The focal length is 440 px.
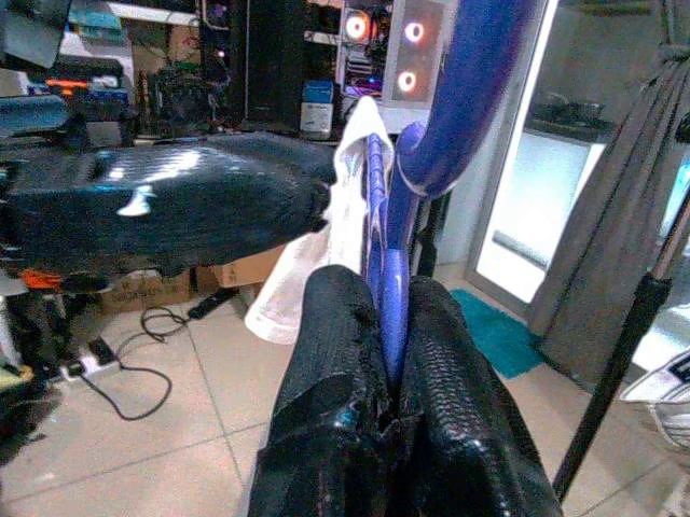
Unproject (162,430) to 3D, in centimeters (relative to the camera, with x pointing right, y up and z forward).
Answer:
(-44.3, -42.9, 103.3)

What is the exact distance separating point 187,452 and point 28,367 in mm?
476

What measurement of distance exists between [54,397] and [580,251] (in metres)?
1.494

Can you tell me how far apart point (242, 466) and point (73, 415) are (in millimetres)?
442

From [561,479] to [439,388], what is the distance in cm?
76.1

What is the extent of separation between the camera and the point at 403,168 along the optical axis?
0.216 ft

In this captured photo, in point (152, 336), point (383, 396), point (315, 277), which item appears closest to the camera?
point (383, 396)

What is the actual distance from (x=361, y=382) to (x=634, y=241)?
4.377 feet

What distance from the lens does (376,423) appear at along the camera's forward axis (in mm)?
59

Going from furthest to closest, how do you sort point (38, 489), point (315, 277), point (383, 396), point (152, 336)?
point (152, 336) > point (38, 489) > point (315, 277) > point (383, 396)

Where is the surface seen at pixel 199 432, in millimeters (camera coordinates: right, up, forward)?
(-354, -436, 1039)

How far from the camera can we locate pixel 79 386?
1.126 metres

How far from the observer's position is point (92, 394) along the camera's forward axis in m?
1.107

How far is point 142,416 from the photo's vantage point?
1061 mm

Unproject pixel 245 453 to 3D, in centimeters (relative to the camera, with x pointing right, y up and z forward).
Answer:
(-23.7, -47.3, 100.7)

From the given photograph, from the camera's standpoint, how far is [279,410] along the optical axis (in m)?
0.060

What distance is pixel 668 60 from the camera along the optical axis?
1.097 m

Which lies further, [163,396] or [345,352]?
[163,396]

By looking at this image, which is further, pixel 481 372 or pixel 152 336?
pixel 152 336

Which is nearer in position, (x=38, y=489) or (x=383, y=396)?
(x=383, y=396)

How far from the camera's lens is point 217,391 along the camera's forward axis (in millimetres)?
1163

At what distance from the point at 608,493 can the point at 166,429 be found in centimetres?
107.5

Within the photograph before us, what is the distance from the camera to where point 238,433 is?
105.0 cm
